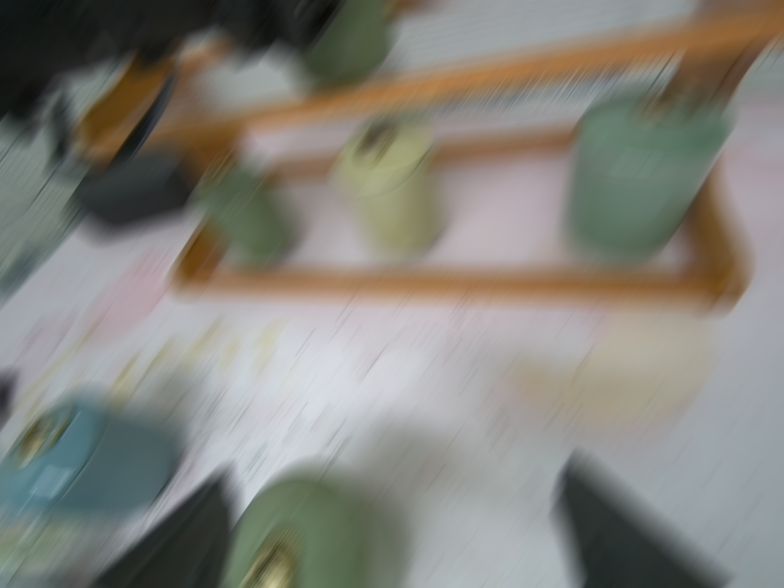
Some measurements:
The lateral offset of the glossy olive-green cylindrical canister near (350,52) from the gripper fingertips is 2.9 centimetres left.
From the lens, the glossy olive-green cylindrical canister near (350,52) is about 21.1 centimetres away.
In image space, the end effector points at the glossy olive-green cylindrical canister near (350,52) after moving up.
